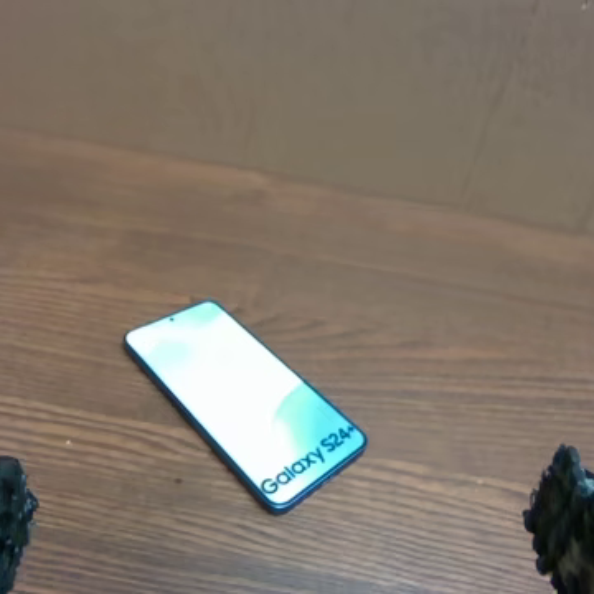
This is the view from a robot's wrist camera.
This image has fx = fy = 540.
Distance of the phone from the gripper fingertips?
=> My estimate: 216 millimeters.
